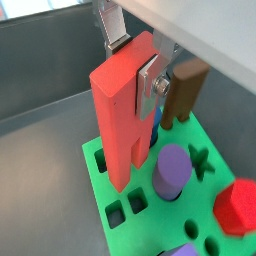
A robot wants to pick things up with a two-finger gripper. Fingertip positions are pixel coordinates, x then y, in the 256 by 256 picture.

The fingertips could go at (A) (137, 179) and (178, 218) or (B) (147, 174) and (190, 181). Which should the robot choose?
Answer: B

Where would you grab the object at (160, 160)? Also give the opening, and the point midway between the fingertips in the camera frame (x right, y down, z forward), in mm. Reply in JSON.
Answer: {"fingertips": [[150, 157], [189, 193]], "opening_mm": 72, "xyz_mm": [70, 56, 249]}

